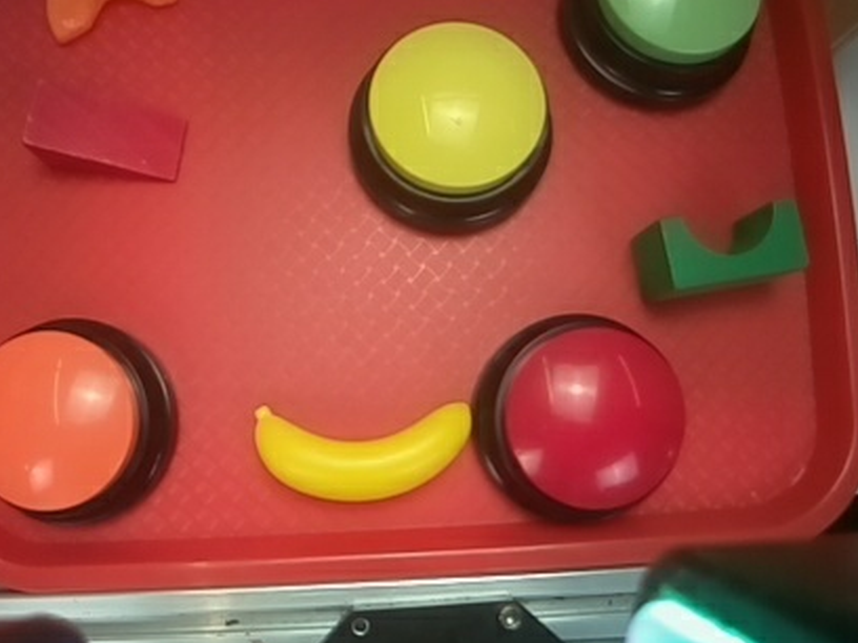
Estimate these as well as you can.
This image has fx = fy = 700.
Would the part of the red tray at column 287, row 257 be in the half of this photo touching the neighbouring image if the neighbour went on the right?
No
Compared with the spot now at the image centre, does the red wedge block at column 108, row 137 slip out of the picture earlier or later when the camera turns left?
Later
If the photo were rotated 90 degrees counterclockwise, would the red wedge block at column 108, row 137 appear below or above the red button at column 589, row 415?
Below
